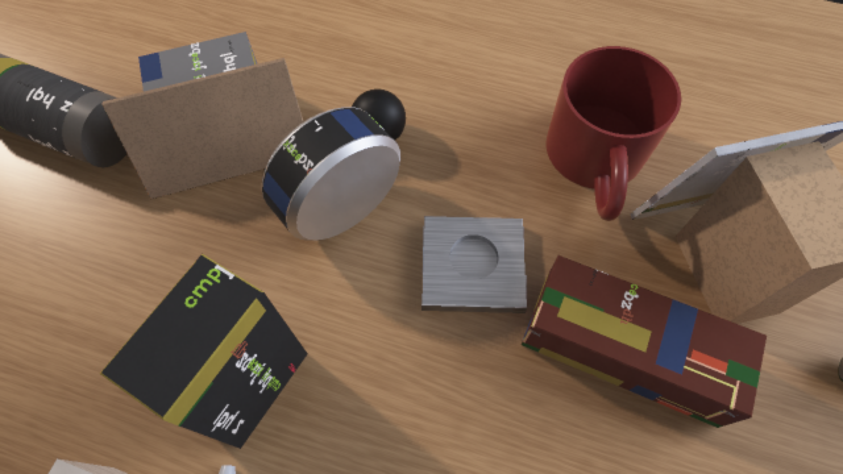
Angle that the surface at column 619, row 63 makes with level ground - 90 deg
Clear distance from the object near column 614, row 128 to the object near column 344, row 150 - 0.11 meters
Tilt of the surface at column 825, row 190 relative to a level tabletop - 0 deg
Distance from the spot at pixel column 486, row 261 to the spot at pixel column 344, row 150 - 0.12 meters
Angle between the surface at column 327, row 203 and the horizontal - 90 deg
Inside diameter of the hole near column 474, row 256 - 0.03 meters
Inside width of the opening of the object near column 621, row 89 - 0.07 meters
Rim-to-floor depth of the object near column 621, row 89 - 0.06 meters
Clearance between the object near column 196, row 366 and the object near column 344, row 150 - 0.05 meters
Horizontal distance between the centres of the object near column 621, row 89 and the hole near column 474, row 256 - 0.13 meters
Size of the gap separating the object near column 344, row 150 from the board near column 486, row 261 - 0.03 meters
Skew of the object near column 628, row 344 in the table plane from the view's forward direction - 66 deg
